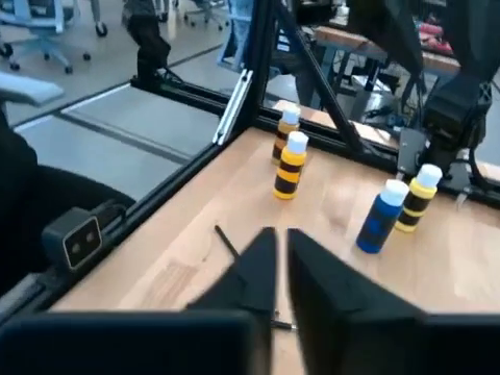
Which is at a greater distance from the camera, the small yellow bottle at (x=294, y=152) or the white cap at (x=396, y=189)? The small yellow bottle.
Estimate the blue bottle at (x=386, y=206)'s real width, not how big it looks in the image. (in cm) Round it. Roughly 3 cm.
